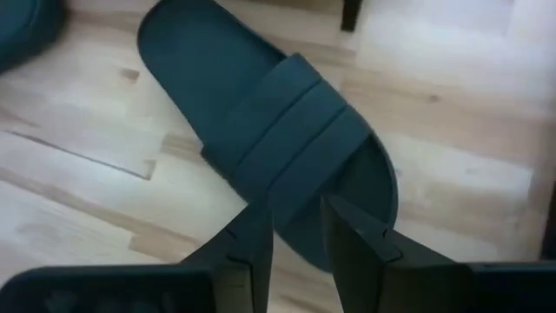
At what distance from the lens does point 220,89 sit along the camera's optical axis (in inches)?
8.37

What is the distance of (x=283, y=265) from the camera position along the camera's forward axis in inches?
8.03

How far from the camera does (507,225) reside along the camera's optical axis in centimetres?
18.0

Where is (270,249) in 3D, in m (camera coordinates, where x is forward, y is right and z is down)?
(0.093, -0.002, 0.031)

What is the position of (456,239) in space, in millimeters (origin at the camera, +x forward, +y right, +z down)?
(184, 119, 56)

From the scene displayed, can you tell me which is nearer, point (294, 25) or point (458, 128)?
point (458, 128)

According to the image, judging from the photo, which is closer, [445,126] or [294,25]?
[445,126]

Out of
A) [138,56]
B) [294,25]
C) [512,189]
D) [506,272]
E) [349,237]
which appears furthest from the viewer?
[138,56]

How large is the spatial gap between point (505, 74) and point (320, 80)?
13.3cm

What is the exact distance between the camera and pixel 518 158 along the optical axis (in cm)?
18.3

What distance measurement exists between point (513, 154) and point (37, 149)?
0.39 meters

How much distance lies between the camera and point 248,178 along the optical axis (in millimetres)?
165

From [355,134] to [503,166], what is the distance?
0.11 metres

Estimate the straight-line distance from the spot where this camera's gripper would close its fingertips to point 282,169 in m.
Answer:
0.05

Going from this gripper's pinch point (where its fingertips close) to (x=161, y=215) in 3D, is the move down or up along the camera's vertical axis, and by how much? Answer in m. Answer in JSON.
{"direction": "down", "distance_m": 0.030}

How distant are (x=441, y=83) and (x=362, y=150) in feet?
0.27

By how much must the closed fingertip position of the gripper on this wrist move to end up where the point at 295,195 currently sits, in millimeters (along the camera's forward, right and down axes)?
(53, 1, 5)

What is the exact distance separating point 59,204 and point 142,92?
0.12 metres

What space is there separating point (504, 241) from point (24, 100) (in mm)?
413

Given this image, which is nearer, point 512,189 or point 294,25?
point 512,189

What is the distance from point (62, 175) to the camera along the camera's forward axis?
25.1cm

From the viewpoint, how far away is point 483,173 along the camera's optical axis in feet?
0.61

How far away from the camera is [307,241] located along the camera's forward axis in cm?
18.0

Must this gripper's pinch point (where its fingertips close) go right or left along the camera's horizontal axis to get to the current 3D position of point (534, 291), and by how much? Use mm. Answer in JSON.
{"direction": "right", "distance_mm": 22}

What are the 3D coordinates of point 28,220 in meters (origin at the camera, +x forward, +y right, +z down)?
(0.252, -0.223, 0.059)

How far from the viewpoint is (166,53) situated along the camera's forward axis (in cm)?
22.5

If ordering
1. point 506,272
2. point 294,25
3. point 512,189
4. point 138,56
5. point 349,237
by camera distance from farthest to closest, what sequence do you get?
point 138,56
point 294,25
point 512,189
point 349,237
point 506,272
